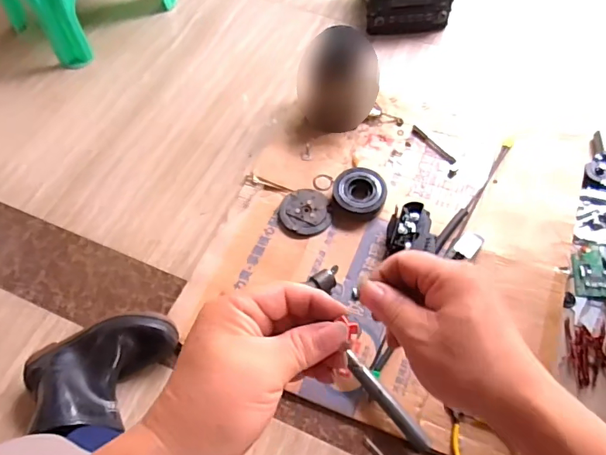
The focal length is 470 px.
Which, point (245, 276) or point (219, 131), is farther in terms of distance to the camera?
point (219, 131)

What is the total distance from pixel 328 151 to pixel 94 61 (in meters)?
0.704

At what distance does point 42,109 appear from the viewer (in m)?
1.170

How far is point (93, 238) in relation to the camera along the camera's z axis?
95.0 centimetres

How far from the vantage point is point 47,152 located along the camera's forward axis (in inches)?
42.64

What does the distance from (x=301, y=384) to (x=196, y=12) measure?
106.5 centimetres

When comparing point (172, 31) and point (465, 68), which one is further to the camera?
point (172, 31)

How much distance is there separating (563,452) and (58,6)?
4.230 ft

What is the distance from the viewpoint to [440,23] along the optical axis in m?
1.181

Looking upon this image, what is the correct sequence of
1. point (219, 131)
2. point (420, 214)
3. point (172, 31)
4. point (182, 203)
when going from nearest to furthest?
point (420, 214), point (182, 203), point (219, 131), point (172, 31)

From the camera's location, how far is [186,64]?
1.224 metres

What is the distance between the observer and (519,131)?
3.269 feet

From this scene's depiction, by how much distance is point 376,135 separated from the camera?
103.0 centimetres

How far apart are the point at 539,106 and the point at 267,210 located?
0.662 metres

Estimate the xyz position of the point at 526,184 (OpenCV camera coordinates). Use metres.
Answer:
(0.448, -0.086, 0.925)

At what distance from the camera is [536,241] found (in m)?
0.843

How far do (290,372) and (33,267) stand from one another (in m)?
0.838

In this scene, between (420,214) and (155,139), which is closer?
(420,214)

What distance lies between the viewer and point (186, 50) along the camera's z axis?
4.130ft

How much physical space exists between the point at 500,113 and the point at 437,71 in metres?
0.194

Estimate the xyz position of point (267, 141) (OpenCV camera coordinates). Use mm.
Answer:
(-76, -186, 1035)

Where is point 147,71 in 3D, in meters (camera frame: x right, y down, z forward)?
(-0.393, -0.396, 1.220)

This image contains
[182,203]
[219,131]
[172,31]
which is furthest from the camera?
[172,31]
